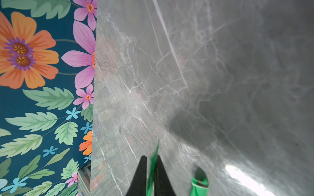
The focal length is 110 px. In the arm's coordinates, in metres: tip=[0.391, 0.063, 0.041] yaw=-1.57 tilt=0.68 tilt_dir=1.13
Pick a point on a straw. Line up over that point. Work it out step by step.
Straw: at (156, 148)
Going straight down, the gripper lands at: (166, 146)
Gap right in the picture ≈ -0.012 m
Gap up in the picture ≈ -0.009 m
Picture right, in the arm's axes = (cos(yaw), sin(yaw)) = (cos(-1.57), sin(-1.57)) = (0.001, -1.000)
Picture up, in the arm's axes = (-sin(yaw), cos(yaw)) = (1.000, 0.001)
Move = gap right × picture right + gap up × picture up = -0.012 × (0.001, -1.000) + (-0.009) × (1.000, 0.001) = (-0.009, 0.012) m
New position = tip + move = (0.391, 0.063) + (-0.009, 0.012) = (0.382, 0.075) m
Length of the move = √((-0.009)² + 0.012²) = 0.015 m
Lined up before the move (within 0.02 m)? 0.015 < 0.02, so yes
